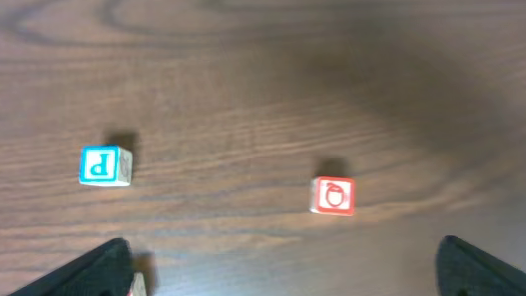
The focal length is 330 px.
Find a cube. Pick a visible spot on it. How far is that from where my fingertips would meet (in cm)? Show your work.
Where the fingertips would meet: pixel (278, 263), depth ≈ 9.5 cm
Cube: pixel (106, 160), depth ≈ 26.4 cm
Forward = object depth - fingertip depth = 26.4 - 9.5 = 16.9 cm
Right of the fingertips ≈ -14.1 cm
Down from the fingertips ≈ -2.2 cm
Straight-line distance = √(forward² + right² + down²) = √(16.9² + (-14.1)² + (-2.2)²) = 22.1 cm
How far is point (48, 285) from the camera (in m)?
0.068
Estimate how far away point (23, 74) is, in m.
0.304
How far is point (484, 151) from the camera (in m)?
0.315
